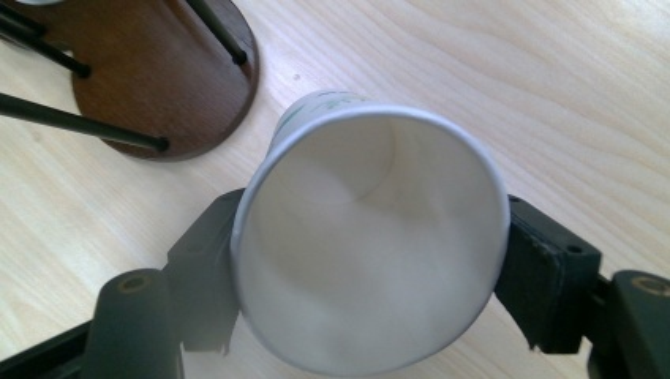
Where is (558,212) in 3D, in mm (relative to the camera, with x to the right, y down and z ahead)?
(118, 12, 180)

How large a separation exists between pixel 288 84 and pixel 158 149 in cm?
7.9

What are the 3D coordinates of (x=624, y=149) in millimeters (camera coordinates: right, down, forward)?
(154, -21, 180)

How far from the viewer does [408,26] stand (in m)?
0.194

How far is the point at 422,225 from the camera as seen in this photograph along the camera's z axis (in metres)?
0.115

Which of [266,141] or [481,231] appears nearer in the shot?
[481,231]

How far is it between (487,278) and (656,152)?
0.167 metres

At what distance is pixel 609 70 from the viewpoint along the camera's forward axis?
7.24 inches

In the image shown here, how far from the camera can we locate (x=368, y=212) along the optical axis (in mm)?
150

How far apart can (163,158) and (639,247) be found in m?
0.256

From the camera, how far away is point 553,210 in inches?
7.10

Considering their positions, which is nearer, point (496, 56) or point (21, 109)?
point (21, 109)

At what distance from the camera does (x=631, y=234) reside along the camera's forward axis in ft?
0.580

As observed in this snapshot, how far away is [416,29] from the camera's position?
0.634 ft

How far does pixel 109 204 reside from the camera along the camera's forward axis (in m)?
0.199

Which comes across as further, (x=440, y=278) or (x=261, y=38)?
(x=261, y=38)

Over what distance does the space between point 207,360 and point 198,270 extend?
0.499ft

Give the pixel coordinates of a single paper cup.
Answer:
(372, 237)
